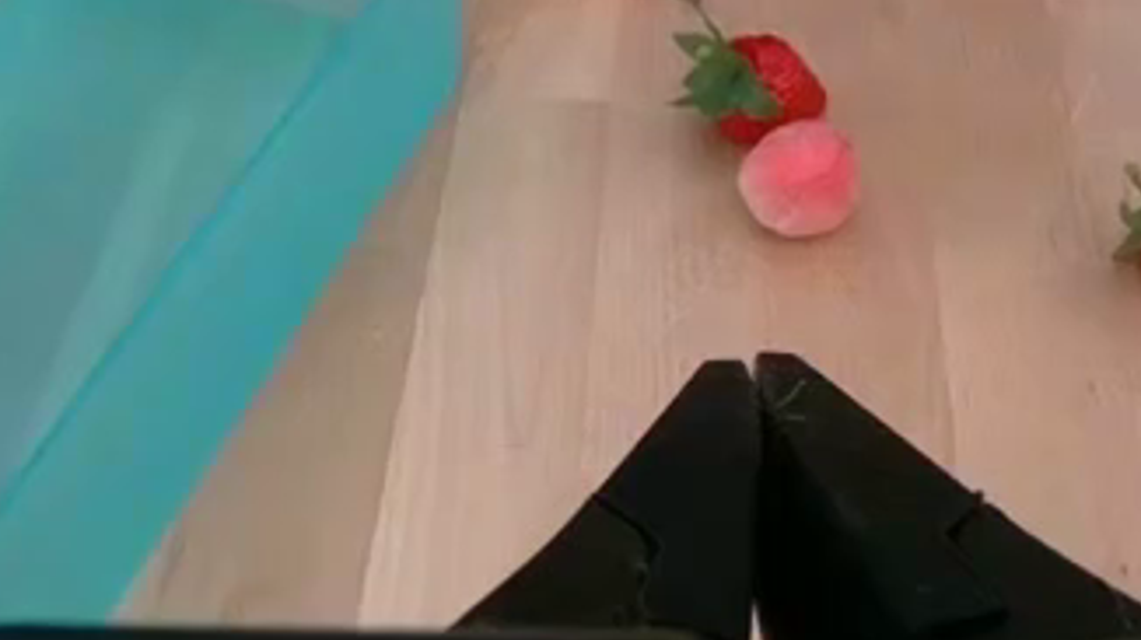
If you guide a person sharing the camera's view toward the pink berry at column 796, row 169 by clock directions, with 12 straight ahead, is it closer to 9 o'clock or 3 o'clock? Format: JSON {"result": "3 o'clock"}
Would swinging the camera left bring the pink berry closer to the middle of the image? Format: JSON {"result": "no"}
